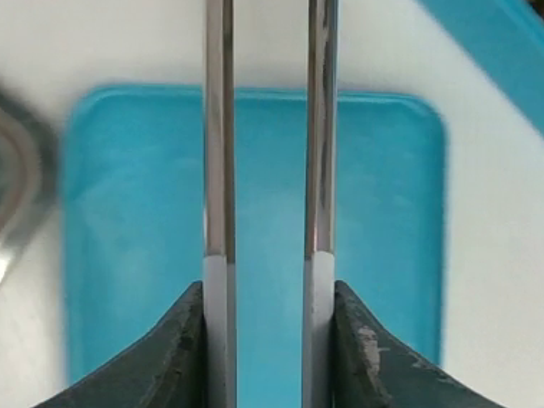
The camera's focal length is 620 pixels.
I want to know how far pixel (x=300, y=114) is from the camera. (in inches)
Roughly 12.0 in from the viewpoint.
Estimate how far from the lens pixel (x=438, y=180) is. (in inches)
Its depth is about 12.7 in.
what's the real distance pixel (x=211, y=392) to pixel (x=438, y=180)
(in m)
Looks like 0.238 m.
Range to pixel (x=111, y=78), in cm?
Pixel (x=111, y=78) sits about 28.6 cm away.
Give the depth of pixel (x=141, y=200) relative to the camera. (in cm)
Somewhere near 29.0 cm.
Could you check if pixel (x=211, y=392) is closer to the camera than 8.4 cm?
Nope
